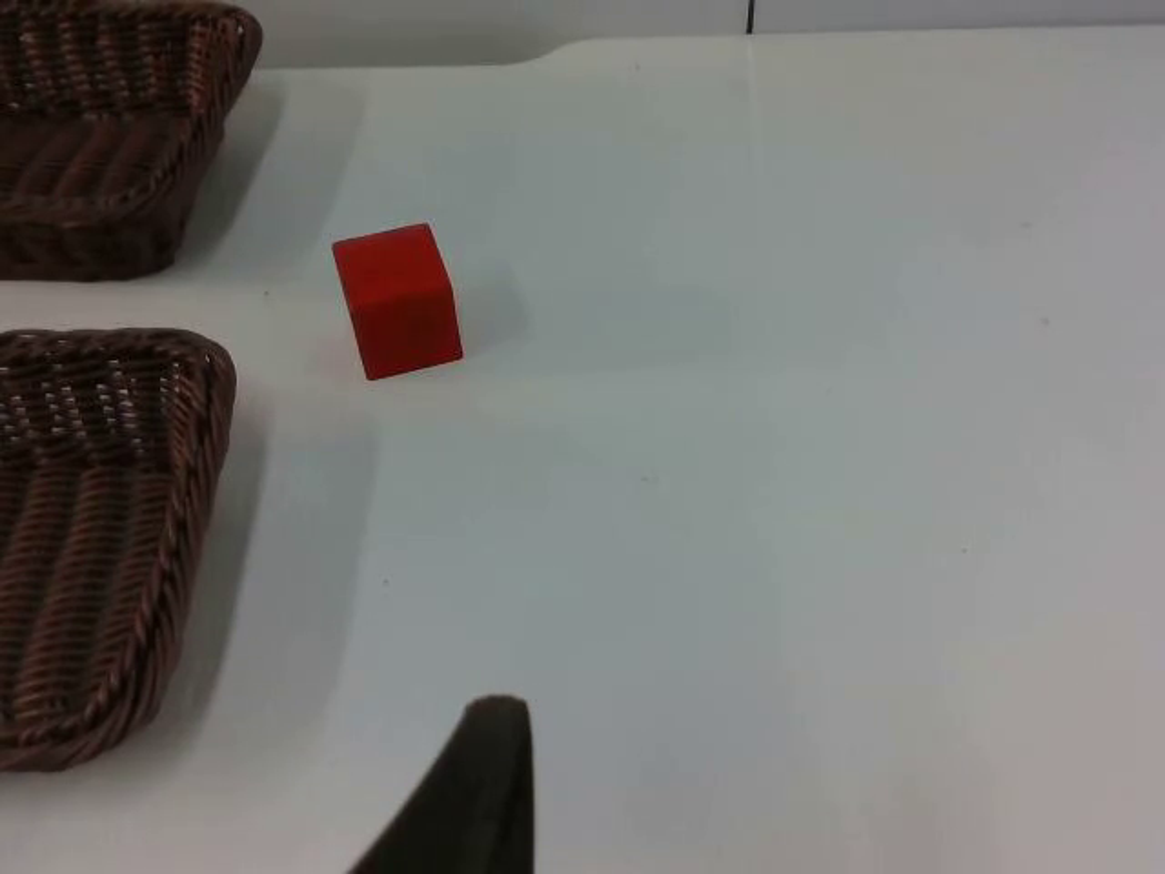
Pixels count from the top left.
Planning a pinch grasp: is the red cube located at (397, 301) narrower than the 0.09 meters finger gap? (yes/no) Yes
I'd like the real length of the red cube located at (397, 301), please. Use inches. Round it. 3 inches
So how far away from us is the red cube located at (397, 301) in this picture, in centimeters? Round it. 51 centimeters
